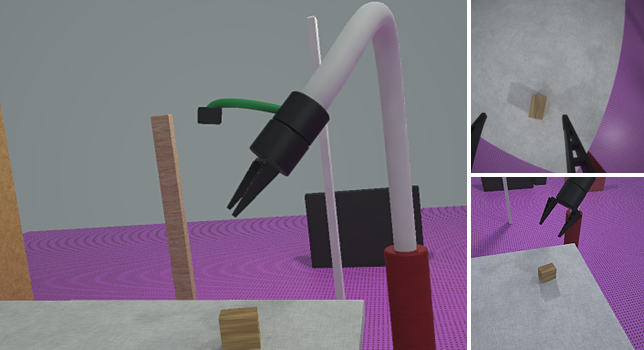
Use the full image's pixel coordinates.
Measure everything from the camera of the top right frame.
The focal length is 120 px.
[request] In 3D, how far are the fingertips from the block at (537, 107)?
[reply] 15.2 centimetres
